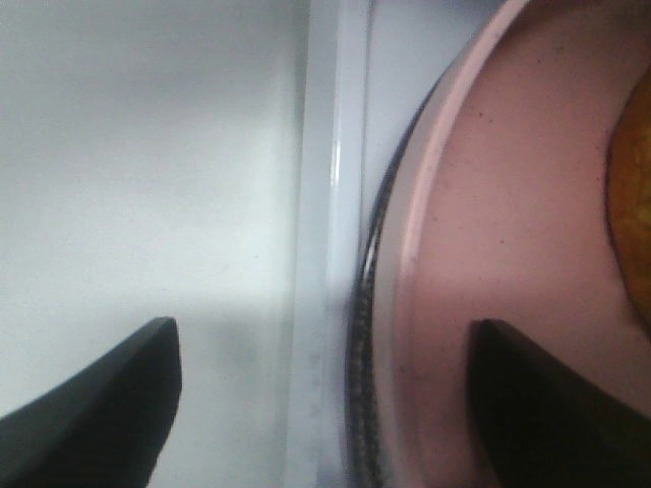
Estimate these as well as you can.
Q: Would you be wrong to say the pink plate @ <487, 254> is in neither the centre nor the left of the picture?
A: no
Q: To centre the burger @ <637, 233> by extending the frame, which side should I extend, left or right?
A: right
Q: If the wrist turned the camera away from the burger @ <637, 233>, would it be turning left or right?
A: left
Q: Sorting the image centre and the pink plate @ <487, 254> by x ascending, which comes first, the object or the centre?
A: the centre
